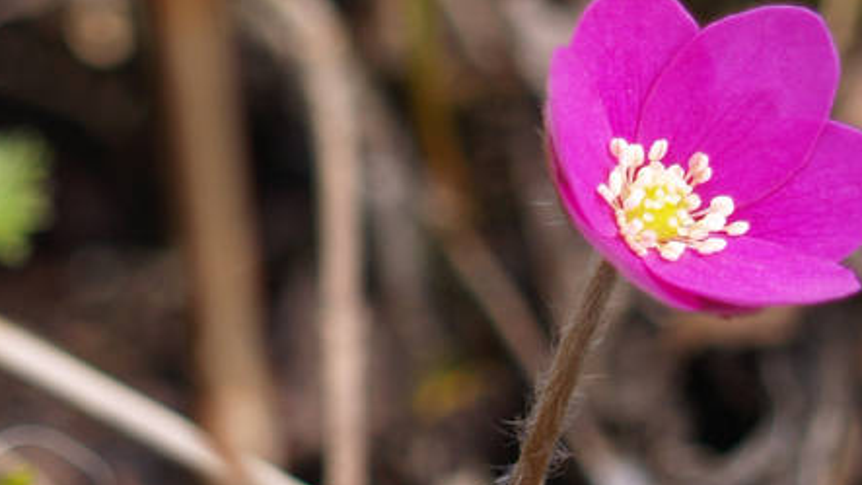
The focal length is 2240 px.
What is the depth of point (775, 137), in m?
0.15
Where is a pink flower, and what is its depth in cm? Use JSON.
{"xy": [711, 152], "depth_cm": 15.6}
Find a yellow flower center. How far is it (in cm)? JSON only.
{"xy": [664, 201], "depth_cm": 15.3}
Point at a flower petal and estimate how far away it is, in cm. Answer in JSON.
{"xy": [606, 92], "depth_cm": 15.1}
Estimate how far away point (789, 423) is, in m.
0.22
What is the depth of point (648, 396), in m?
0.23
